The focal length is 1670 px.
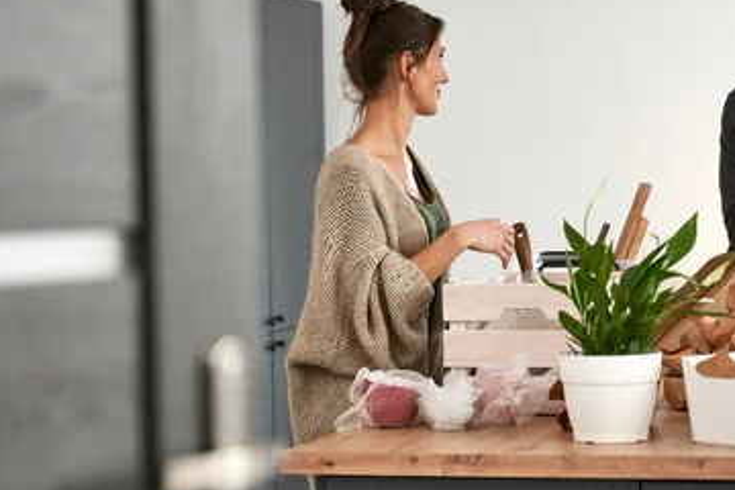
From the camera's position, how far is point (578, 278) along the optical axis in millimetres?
2761

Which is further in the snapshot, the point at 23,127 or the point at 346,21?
the point at 346,21

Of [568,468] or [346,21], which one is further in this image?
[346,21]

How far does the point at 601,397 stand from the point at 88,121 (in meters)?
1.51

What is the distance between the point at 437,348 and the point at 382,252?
256 mm

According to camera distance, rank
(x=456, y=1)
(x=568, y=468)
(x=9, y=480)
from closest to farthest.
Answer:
(x=9, y=480), (x=568, y=468), (x=456, y=1)

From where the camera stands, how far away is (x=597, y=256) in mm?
2765

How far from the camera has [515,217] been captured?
6.65m

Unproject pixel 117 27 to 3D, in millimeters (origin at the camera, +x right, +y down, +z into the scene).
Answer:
(-205, -179, 1383)

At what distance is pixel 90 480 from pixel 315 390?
2.14 m

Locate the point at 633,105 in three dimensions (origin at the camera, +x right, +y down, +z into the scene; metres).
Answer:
(1.04, -0.55, 6.53)

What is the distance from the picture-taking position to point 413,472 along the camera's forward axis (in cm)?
265

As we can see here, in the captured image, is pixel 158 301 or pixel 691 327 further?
pixel 691 327

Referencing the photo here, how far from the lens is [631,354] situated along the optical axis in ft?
8.97

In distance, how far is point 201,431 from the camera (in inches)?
56.1

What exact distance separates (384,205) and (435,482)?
2.86ft

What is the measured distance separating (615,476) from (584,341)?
258mm

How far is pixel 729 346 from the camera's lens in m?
2.78

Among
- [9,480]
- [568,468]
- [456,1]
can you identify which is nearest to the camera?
[9,480]

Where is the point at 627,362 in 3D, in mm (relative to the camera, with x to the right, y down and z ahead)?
(420, 190, 2689)

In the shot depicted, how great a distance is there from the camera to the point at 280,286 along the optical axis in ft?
20.2

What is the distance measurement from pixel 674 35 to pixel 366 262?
3.47m

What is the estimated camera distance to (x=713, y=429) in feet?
8.76
